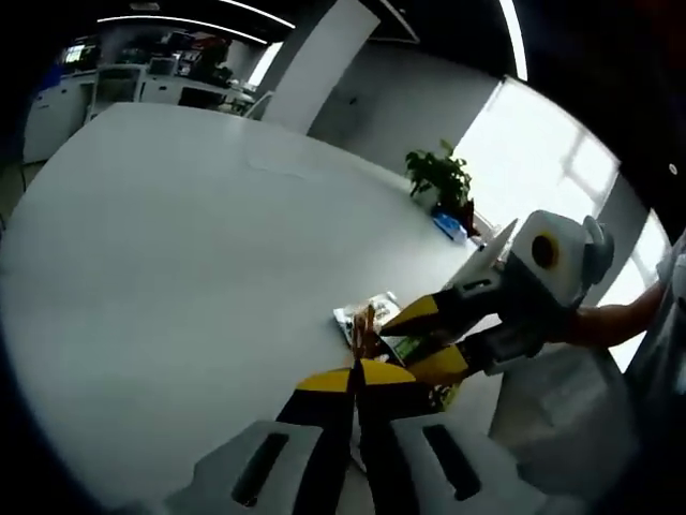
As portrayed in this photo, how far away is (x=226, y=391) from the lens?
11.4 centimetres

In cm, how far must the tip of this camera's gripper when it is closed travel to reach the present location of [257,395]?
7.2

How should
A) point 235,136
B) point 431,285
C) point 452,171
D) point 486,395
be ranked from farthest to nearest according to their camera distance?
point 452,171
point 235,136
point 431,285
point 486,395

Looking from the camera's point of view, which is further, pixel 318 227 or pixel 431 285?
pixel 431 285

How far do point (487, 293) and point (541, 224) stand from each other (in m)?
0.072

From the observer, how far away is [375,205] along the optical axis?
0.614 metres

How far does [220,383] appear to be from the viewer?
0.116m

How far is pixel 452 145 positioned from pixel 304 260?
260.6cm

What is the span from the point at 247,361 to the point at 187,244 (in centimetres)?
13.1

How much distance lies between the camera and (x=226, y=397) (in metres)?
0.111

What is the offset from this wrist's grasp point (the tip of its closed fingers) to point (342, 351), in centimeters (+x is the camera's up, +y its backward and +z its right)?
(-3.5, -6.9, -0.2)

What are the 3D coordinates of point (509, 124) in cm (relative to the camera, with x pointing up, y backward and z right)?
(146.2, -170.8, 179.7)

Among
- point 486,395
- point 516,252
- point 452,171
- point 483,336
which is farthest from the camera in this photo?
point 452,171

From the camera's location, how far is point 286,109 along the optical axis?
7.446ft

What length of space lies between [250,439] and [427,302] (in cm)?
15.1

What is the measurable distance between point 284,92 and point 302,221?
8.612 feet

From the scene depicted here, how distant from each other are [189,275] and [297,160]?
0.511 metres

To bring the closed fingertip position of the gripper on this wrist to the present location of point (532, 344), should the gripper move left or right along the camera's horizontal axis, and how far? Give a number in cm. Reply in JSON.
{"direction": "right", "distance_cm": 13.8}

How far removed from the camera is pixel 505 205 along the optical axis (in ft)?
6.321

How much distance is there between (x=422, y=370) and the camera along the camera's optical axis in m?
0.124

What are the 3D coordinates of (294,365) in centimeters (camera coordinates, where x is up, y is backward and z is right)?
(-8.3, -15.8, -4.1)

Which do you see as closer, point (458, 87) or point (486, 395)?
point (486, 395)

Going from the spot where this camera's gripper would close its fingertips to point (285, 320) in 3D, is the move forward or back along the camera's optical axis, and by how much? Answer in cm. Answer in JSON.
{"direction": "forward", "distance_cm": 6.4}

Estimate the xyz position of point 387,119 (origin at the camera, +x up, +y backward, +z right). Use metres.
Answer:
(1.802, -2.558, 0.525)

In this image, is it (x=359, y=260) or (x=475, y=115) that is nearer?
(x=359, y=260)

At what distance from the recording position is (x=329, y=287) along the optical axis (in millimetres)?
254

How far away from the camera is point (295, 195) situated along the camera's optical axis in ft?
1.301
